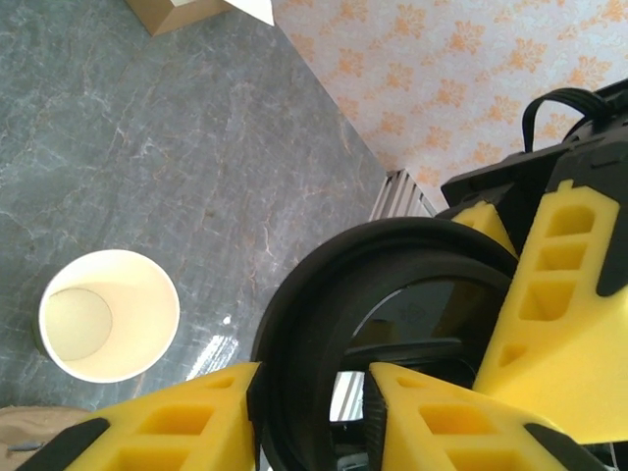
Find out if the spot at 467,409 is farther than 4 inches from the camera
Answer:
no
Ranking the spot at 91,57 and the spot at 17,329 by distance from the camera, which comes out farther? Reply in plain English.
Answer:
It's the spot at 91,57.
Estimate how far from the lens the spot at 215,24 is. Reply in plain English.
Answer:
Close to 21 inches.
Who is nearer to the camera, the spot at 524,89 or the spot at 122,161? Reply in plain English.
Answer:
The spot at 122,161, by the look of it.
Give the depth of the spot at 169,179 relative to the camera. Reply in plain English.
Answer:
Close to 17 inches.
